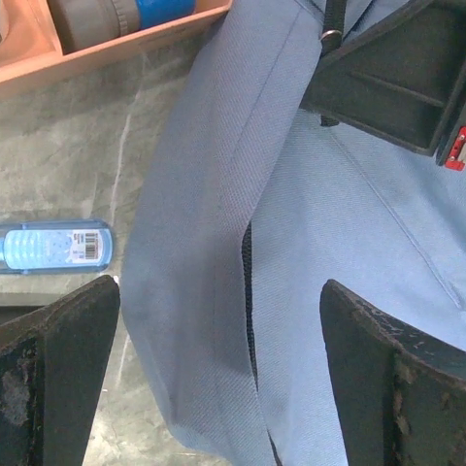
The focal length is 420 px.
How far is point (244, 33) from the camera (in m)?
0.179
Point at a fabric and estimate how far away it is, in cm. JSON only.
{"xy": [425, 233], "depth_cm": 28.3}
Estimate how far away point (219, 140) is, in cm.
16.3
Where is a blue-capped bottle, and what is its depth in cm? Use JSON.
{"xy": [59, 247], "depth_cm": 20.3}
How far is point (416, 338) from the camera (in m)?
0.092
